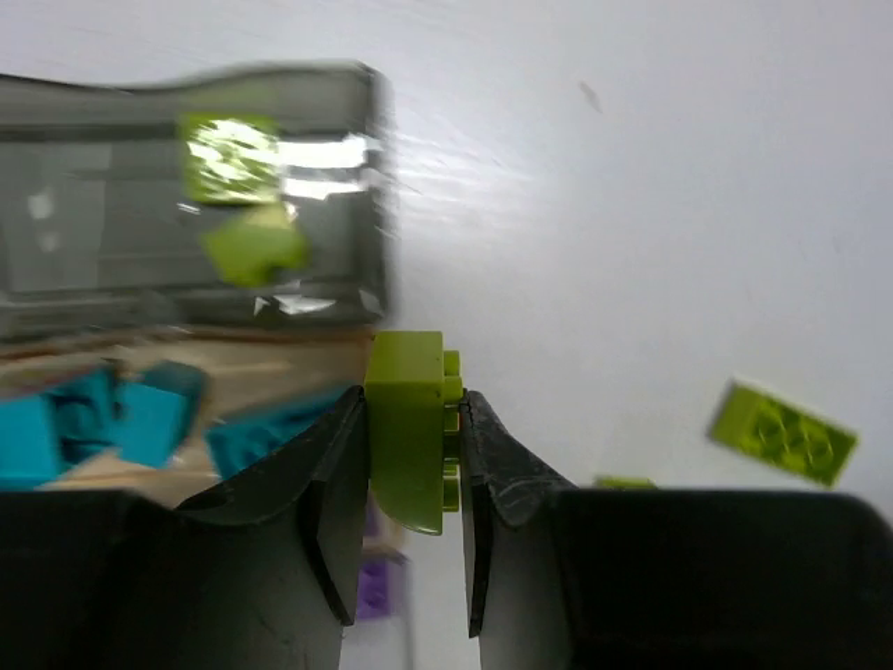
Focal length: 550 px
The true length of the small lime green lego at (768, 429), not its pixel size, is 0.07 m.
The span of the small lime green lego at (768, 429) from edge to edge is 0.03 m.
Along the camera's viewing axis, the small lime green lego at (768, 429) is 0.27 m out.
